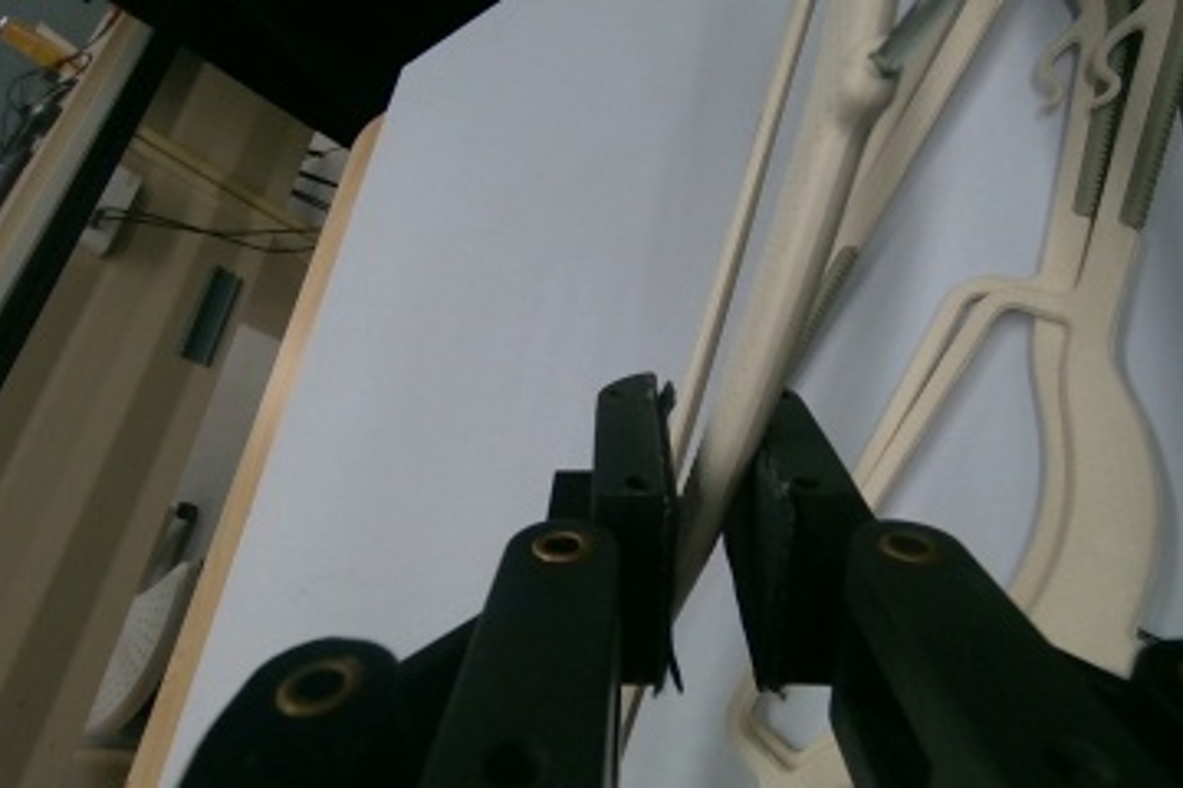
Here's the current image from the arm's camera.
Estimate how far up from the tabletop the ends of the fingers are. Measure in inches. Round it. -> approximately 4 inches
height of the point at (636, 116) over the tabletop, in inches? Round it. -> approximately 0 inches
